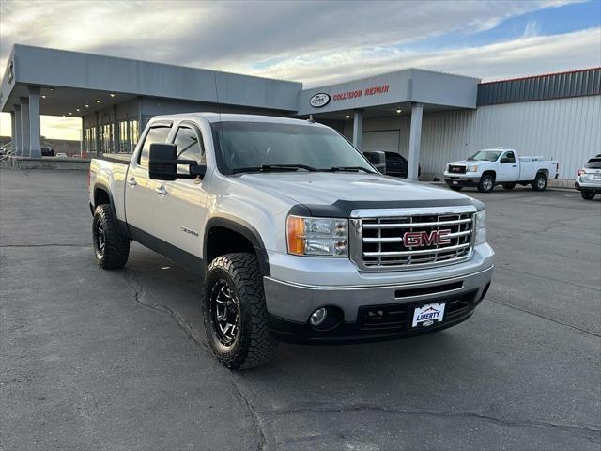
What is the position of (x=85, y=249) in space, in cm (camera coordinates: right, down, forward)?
(-329, 37, 750)

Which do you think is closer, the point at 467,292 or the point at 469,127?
the point at 467,292

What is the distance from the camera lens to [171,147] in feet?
12.9

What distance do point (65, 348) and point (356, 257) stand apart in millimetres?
2496

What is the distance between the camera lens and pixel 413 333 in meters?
3.36

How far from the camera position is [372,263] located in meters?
3.18

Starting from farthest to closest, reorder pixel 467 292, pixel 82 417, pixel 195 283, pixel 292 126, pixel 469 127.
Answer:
pixel 469 127 → pixel 195 283 → pixel 292 126 → pixel 467 292 → pixel 82 417

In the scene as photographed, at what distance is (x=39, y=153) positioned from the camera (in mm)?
29078

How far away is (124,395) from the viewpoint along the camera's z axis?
3229mm

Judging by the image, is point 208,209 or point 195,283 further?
point 195,283

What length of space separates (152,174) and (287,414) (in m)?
2.12

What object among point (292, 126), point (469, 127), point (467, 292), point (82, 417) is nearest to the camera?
point (82, 417)

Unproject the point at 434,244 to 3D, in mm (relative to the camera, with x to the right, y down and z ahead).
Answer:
(934, 134, 3414)

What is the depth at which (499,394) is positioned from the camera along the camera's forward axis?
3461 mm

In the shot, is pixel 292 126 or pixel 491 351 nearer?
pixel 491 351

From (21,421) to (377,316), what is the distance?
7.39ft

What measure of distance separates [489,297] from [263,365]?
330 centimetres

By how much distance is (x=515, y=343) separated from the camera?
4391mm

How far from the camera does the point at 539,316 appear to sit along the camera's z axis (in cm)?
516

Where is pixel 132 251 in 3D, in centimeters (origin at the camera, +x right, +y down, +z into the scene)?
(-256, 39, 747)

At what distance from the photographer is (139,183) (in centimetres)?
536

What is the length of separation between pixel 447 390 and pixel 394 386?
371 millimetres

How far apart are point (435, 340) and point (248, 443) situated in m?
2.24
